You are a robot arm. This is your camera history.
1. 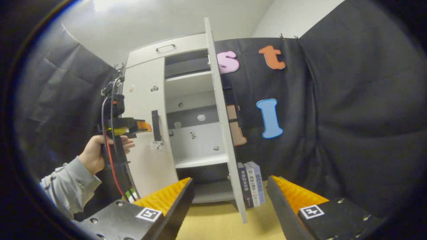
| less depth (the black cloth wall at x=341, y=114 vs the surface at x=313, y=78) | the black cloth wall at x=341, y=114 |
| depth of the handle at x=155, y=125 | 55 cm |
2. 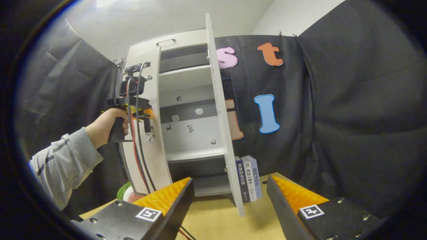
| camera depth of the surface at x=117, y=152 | 93 cm |
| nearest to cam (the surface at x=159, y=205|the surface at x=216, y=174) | the surface at x=159, y=205 |
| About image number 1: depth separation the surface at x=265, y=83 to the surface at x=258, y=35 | 107 cm |
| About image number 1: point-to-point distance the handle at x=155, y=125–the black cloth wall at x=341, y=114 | 108 cm |
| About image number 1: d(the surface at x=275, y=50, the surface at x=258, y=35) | 156 cm |
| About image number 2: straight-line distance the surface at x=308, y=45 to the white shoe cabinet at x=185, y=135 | 127 cm |
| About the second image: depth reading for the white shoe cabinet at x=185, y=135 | 84 cm |
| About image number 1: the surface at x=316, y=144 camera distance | 86 cm |
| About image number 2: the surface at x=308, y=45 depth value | 80 cm |
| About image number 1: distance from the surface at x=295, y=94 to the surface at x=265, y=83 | 26 cm |
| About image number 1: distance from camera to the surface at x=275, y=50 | 95 cm |
